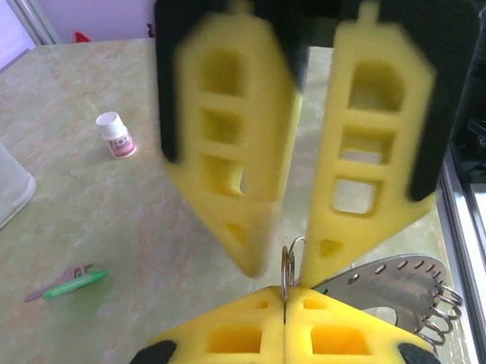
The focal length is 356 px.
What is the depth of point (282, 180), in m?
0.107
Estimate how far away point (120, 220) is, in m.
0.357
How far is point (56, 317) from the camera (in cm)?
29.1
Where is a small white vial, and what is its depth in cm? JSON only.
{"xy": [116, 133], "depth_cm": 40.3}
